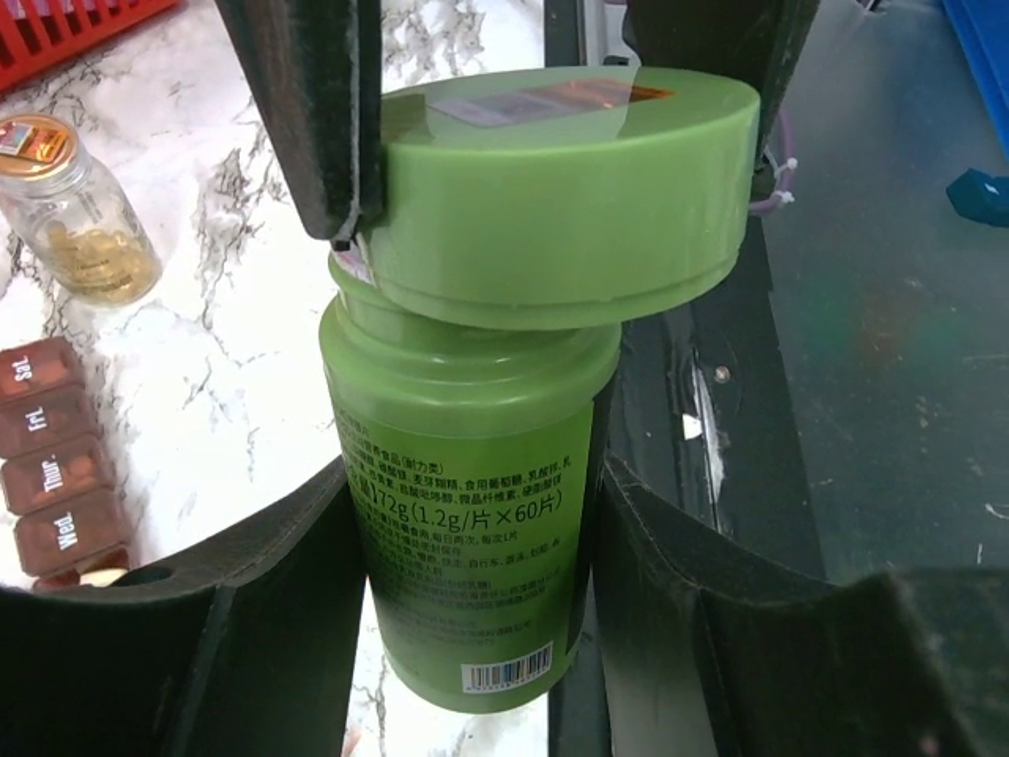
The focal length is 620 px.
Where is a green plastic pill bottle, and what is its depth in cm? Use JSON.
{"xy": [470, 426], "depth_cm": 8.6}
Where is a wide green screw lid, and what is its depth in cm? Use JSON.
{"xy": [565, 197], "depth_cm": 5.6}
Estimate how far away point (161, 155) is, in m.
0.389
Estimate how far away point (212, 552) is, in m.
0.086
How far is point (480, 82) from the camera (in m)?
0.085
